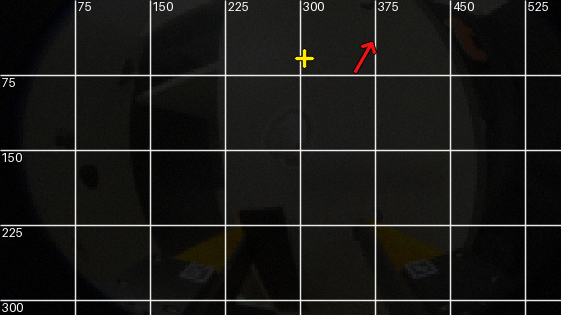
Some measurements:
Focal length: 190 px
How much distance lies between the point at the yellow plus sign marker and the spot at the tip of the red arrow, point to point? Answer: About 71 millimetres
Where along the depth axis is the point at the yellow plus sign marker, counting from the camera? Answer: About 158 millimetres
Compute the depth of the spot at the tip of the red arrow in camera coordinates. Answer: About 140 millimetres
